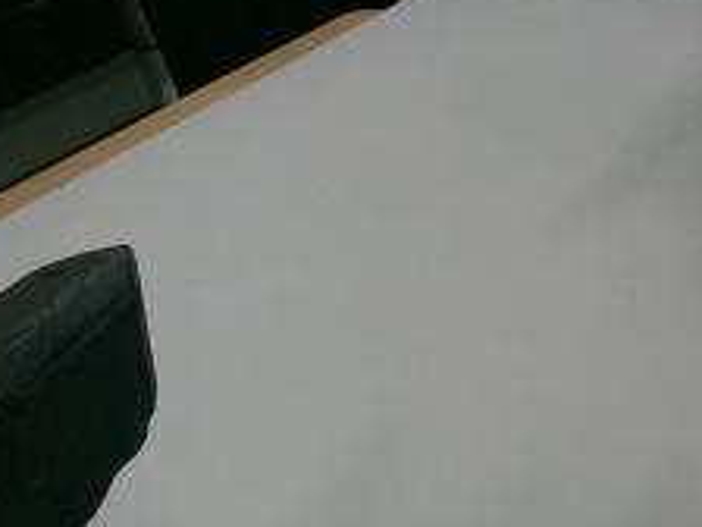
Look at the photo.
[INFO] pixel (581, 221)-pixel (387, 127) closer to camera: pixel (581, 221)
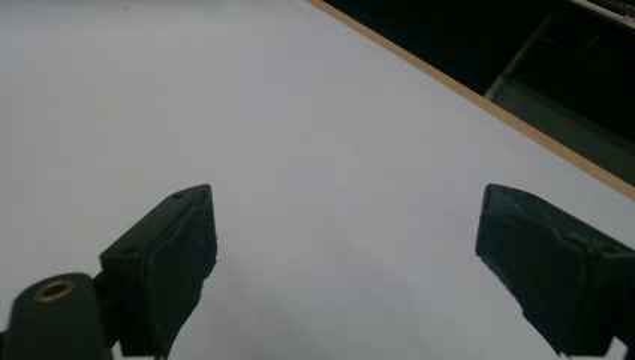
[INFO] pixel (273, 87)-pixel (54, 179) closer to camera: pixel (54, 179)
